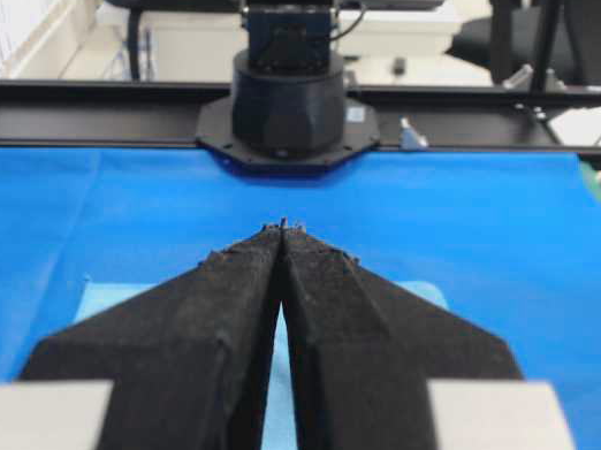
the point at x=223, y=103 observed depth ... 94.1 centimetres
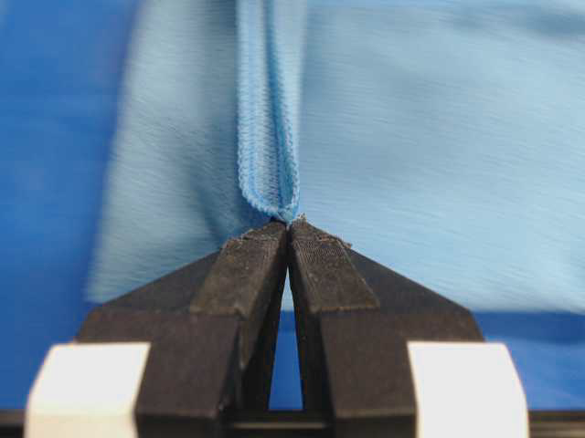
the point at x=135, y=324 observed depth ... 9.0 centimetres
